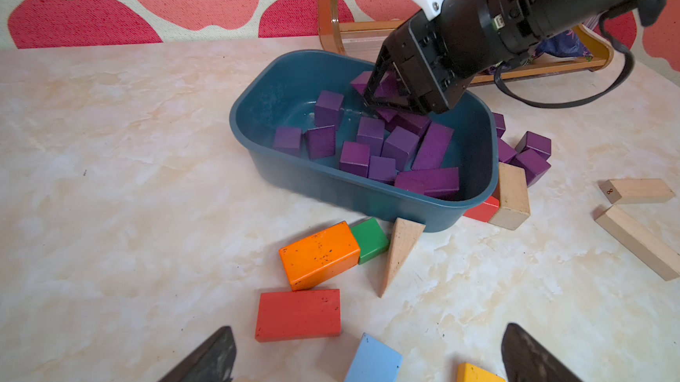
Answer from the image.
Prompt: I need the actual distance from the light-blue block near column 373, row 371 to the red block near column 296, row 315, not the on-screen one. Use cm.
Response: 6.4 centimeters

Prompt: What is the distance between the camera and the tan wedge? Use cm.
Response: 21.6 centimeters

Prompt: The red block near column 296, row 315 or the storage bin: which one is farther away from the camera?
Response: the storage bin

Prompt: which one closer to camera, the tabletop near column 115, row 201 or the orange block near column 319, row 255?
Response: the orange block

